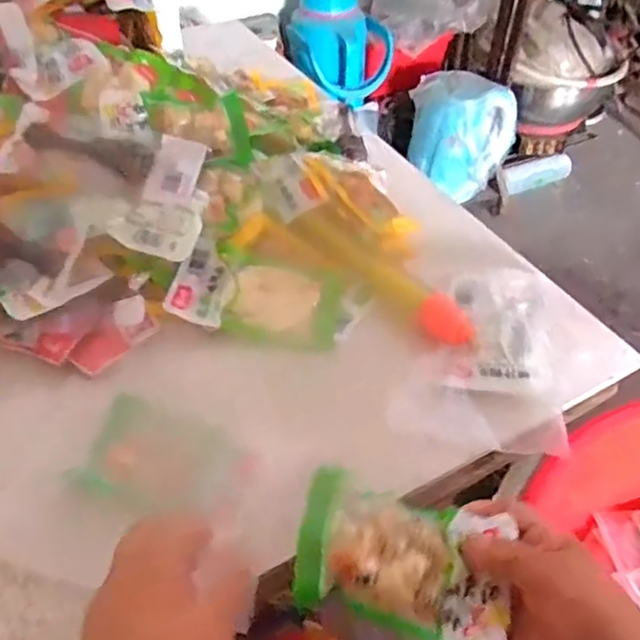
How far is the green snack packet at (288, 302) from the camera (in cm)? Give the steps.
Edges: (223, 311), (335, 332)
Real span: about 9.6 cm
Span in the image = sqrt((335 - 223)^2 + (332 - 311)^2) = 114 px
Focal length: about 620 px
Distance from the camera = focal length * real span / span in the image = 620 * 9.6 / 114 = 52.2 cm
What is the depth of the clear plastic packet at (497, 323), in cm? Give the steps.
Edges: (497, 268), (497, 392)
Real span: about 10.2 cm
Span in the image = 392 - 268 = 124 px
Distance from the camera = focal length * real span / span in the image = 620 * 10.2 / 124 = 51.0 cm
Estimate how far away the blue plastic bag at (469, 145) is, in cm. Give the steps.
Edges: (462, 71), (462, 204)
Real span: about 27.0 cm
Span in the image = 204 - 71 = 133 px
Distance from the camera = focal length * real span / span in the image = 620 * 27.0 / 133 = 125.9 cm
